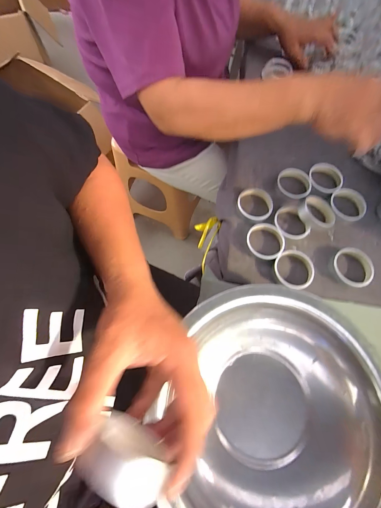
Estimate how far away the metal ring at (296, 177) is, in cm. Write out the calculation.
Edge pixels: (276, 183), (311, 183)
Actual size ≈ 6.8 cm
Size in pixels = 311 - 276 = 35 px
Focal length ≈ 230 px
Distance = focal length · actual size / size in pixels = 230 · 6.8 / 35 = 44.7 cm
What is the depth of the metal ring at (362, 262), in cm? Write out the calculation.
Edge pixels: (332, 267), (374, 267)
Actual size ≈ 7.0 cm
Size in pixels = 374 - 332 = 42 px
Distance = focal length · actual size / size in pixels = 230 · 7.0 / 42 = 38.3 cm
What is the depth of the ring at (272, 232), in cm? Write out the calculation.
Edge pixels: (246, 242), (285, 242)
Actual size ≈ 6.9 cm
Size in pixels = 285 - 246 = 39 px
Distance = focal length · actual size / size in pixels = 230 · 6.9 / 39 = 40.7 cm
